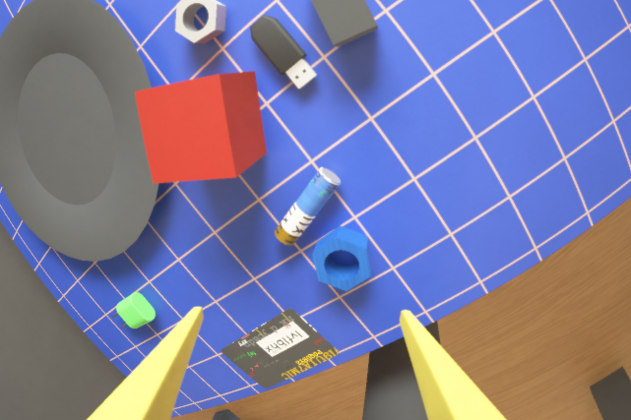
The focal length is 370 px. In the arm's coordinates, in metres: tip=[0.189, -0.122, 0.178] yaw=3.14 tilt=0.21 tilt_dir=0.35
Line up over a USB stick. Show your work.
USB stick: pixel (282, 49)
Going straight down, the gripper lands at: (336, 212)
Error right in the image: about -0.032 m
Error up in the image: about 0.094 m
Image right, in the arm's axes = (cos(yaw), sin(yaw)) = (cos(3.14), sin(3.14)) = (-1.000, 0.002)
Image up, in the arm's axes = (-sin(yaw), cos(yaw)) = (-0.002, -1.000)
Move = error right * image right + error up * image up = -0.032 * (-1.000, 0.002) + 0.094 * (-0.002, -1.000) = (0.032, -0.094) m
Goal = tip + move = (0.189, -0.122) + (0.032, -0.094) = (0.221, -0.216) m
Length of the move = sqrt(0.032^2 + (-0.094)^2) = 0.099 m
Lined up already (within 0.02 m)? 0.099 >= 0.02, so no
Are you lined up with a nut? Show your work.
Nut: pixel (337, 270)
Going straight down, the gripper lands at: (336, 212)
Error right in the image: about 0.003 m
Error up in the image: about -0.036 m
Image right, in the arm's axes = (cos(yaw), sin(yaw)) = (cos(3.14), sin(3.14)) = (-1.000, 0.002)
Image up, in the arm's axes = (-sin(yaw), cos(yaw)) = (-0.002, -1.000)
Move = error right * image right + error up * image up = 0.003 * (-1.000, 0.002) + (-0.036) * (-0.002, -1.000) = (-0.003, 0.036) m
Goal = tip + move = (0.189, -0.122) + (-0.003, 0.036) = (0.186, -0.086) m
Length of the move = sqrt((-0.003)^2 + 0.036^2) = 0.036 m
Lined up (within 0.02 m)? 0.036 >= 0.02, so no
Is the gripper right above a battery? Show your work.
Battery: pixel (307, 207)
Going straight down, the gripper lands at: (336, 212)
Error right in the image: about -0.015 m
Error up in the image: about 0.008 m
Image right, in the arm's axes = (cos(yaw), sin(yaw)) = (cos(3.14), sin(3.14)) = (-1.000, 0.002)
Image up, in the arm's axes = (-sin(yaw), cos(yaw)) = (-0.002, -1.000)
Move = error right * image right + error up * image up = -0.015 * (-1.000, 0.002) + 0.008 * (-0.002, -1.000) = (0.015, -0.008) m
Goal = tip + move = (0.189, -0.122) + (0.015, -0.008) = (0.204, -0.130) m
Length of the move = sqrt(0.015^2 + (-0.008)^2) = 0.017 m
Lined up (within 0.02 m)? 0.017 < 0.02, so yes
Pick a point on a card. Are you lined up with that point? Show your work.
Card: pixel (280, 349)
Going straight down, the gripper lands at: (336, 212)
Error right in the image: about -0.037 m
Error up in the image: about -0.120 m
Image right, in the arm's axes = (cos(yaw), sin(yaw)) = (cos(3.14), sin(3.14)) = (-1.000, 0.002)
Image up, in the arm's axes = (-sin(yaw), cos(yaw)) = (-0.002, -1.000)
Move = error right * image right + error up * image up = -0.037 * (-1.000, 0.002) + (-0.120) * (-0.002, -1.000) = (0.037, 0.120) m
Goal = tip + move = (0.189, -0.122) + (0.037, 0.120) = (0.226, -0.002) m
Length of the move = sqrt(0.037^2 + 0.120^2) = 0.126 m
Lined up (within 0.02 m)? 0.126 >= 0.02, so no
